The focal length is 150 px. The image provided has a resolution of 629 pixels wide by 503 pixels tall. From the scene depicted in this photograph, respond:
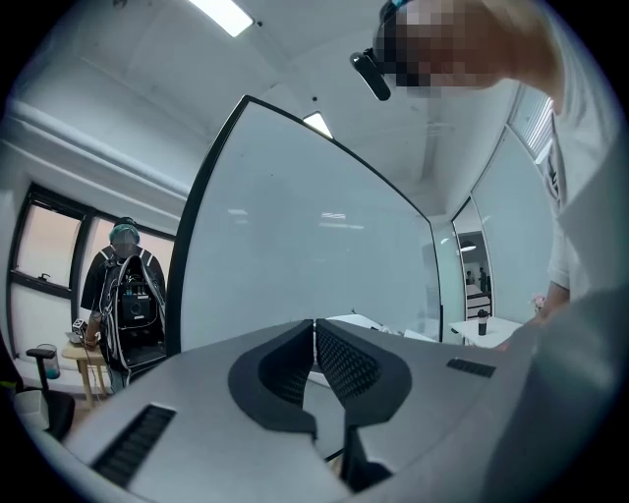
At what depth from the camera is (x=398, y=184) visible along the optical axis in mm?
2805

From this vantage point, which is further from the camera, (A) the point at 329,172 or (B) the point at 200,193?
(A) the point at 329,172

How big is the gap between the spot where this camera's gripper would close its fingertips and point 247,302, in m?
0.13

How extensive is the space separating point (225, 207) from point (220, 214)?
0.044 feet

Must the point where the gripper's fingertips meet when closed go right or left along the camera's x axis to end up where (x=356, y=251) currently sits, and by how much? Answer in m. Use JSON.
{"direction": "right", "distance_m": 0.090}

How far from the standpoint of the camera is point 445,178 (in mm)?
2049

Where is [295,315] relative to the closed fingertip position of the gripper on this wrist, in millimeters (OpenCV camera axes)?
(-40, 54, 118)

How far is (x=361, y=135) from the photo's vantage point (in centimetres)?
187.0

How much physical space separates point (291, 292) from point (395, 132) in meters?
2.71

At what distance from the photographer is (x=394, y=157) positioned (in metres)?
2.20

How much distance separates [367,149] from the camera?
83.34 inches

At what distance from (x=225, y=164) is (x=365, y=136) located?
250.0 cm

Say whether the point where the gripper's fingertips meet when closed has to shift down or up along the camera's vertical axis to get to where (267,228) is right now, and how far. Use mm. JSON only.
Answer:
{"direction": "up", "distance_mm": 88}

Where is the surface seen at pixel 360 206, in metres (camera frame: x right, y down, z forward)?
(0.125, -0.119, 0.390)

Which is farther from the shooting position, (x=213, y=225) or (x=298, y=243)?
(x=298, y=243)

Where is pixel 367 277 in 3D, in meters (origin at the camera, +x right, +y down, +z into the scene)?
(0.129, 0.068, 0.351)

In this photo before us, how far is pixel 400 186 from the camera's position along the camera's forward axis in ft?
9.38

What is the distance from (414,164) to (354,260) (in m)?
3.09

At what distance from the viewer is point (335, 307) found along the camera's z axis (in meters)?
0.28

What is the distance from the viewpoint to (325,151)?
355mm

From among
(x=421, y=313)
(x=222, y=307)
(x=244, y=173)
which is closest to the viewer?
(x=222, y=307)

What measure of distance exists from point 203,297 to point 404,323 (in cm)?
55.9

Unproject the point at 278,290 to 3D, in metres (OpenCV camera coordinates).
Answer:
(-0.056, 0.063, 0.222)

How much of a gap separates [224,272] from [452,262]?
122.23 inches

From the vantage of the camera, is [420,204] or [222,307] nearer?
[222,307]

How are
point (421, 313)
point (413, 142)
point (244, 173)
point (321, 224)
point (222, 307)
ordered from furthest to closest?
point (413, 142) → point (421, 313) → point (321, 224) → point (244, 173) → point (222, 307)

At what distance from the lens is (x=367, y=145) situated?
2.05 meters
